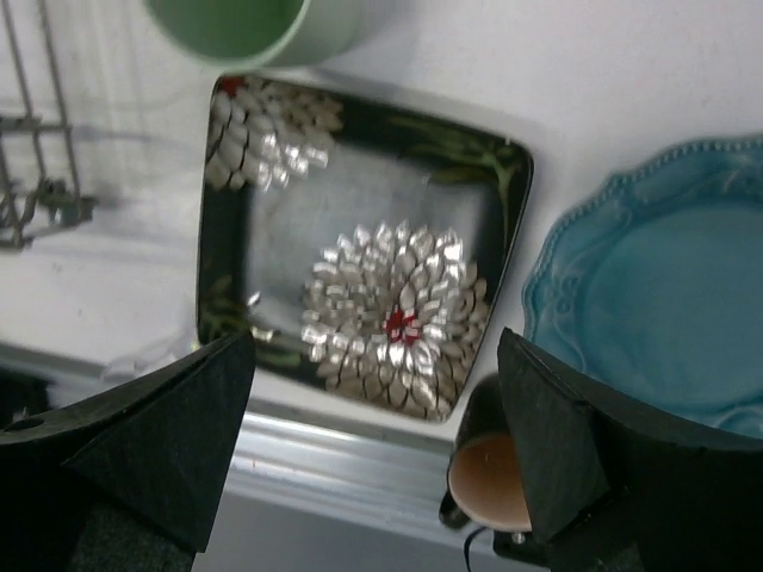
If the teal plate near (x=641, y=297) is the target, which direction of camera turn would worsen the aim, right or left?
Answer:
left
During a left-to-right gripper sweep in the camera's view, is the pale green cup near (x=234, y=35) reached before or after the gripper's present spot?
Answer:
before
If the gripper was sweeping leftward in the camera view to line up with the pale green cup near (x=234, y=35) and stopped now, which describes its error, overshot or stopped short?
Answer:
stopped short
